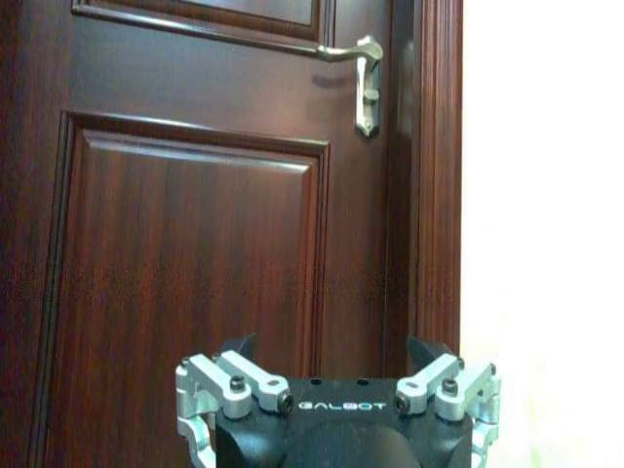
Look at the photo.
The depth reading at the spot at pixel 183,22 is 55.2 centimetres.
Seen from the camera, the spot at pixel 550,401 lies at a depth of 50.4 centimetres.
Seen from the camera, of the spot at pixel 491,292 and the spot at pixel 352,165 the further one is the spot at pixel 352,165.
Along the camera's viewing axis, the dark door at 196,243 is 53.9 centimetres out.
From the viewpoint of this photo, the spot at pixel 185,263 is 53.5 centimetres away.
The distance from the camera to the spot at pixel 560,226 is 52.9 centimetres.
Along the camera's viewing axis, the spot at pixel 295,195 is 57.1 centimetres out.
